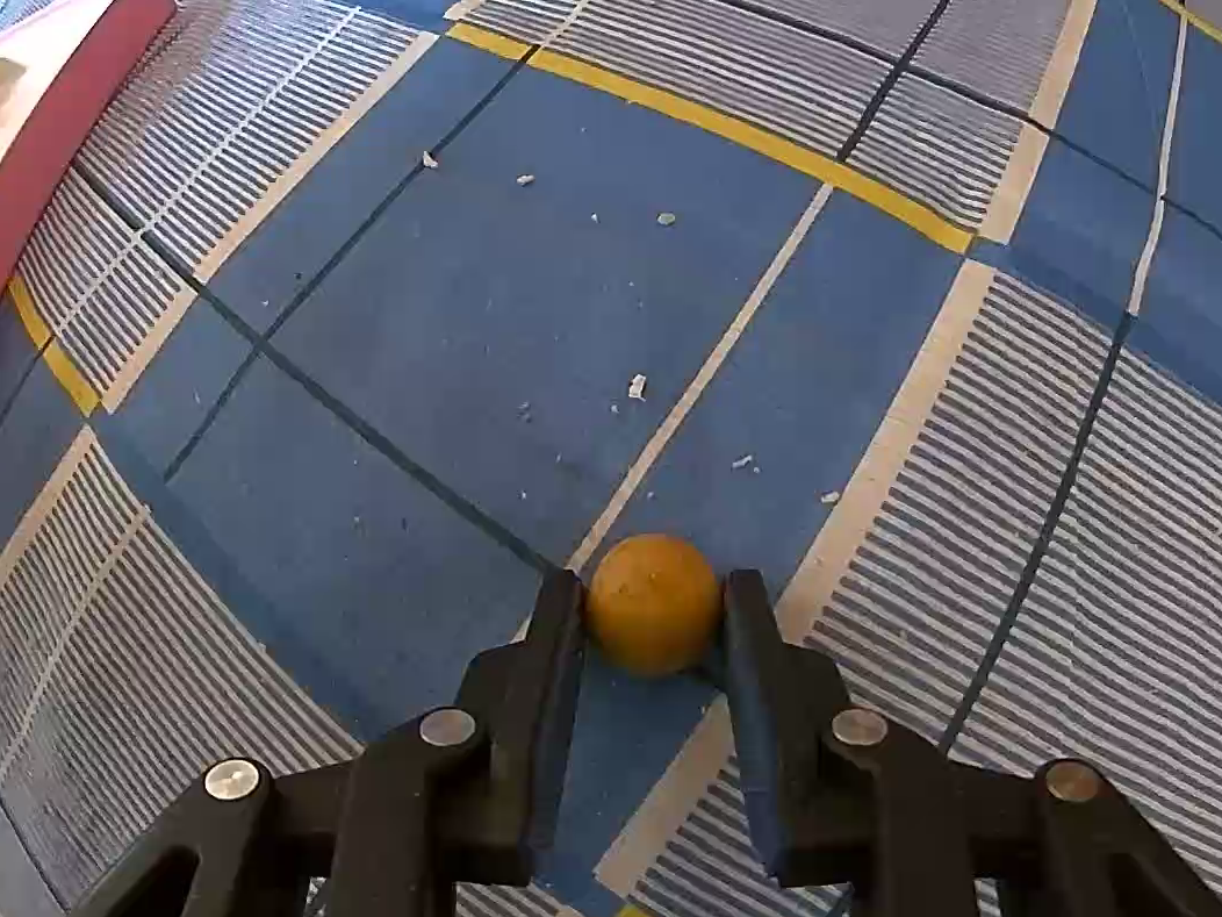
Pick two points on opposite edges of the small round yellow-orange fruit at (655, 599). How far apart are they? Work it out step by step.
Actual size: about 2.3 cm
Edge pixels: (623, 666), (685, 540)
Apparent size = sqrt((685 - 623)^2 + (666 - 540)^2) = 140 px
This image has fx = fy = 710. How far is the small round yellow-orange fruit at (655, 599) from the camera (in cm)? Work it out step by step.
Distance from the camera = focal length * actual size / apparent size = 710 * 2.3 / 140 = 11.7 cm
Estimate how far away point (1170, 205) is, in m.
0.145
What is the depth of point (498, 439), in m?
0.140
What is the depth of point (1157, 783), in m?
0.098
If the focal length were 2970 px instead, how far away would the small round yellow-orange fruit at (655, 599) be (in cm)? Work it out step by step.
Distance from the camera = focal length * actual size / apparent size = 2970 * 2.3 / 140 = 48.8 cm
